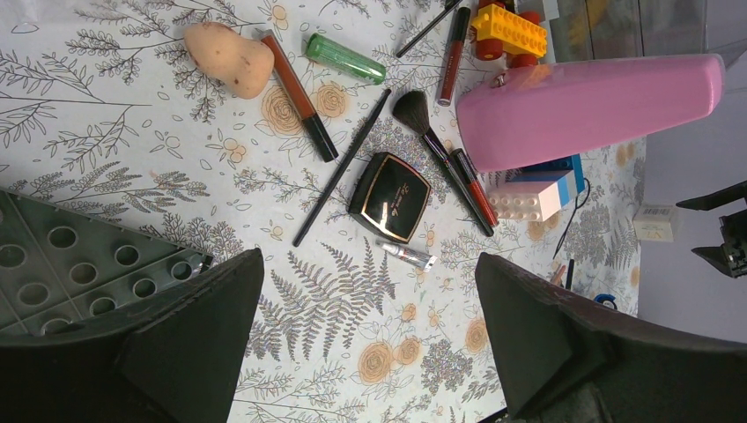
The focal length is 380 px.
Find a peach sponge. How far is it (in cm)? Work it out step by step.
Pixel: (229, 57)
Edges: (212, 77), (240, 35)
Apparent size = √((240 - 212)² + (77 - 35)²) = 50 px
Real size ≈ 3.1 cm
Depth = focal length × real size / apparent size = 380 × 3.1 / 50 = 23.6 cm
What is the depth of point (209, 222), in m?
0.261
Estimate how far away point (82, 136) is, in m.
0.217
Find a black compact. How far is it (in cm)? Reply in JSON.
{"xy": [390, 196], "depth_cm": 32.9}
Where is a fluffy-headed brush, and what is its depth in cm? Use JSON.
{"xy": [440, 154], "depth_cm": 37.2}
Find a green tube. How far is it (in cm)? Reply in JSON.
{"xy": [345, 58], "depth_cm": 29.8}
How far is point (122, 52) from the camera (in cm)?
22.6
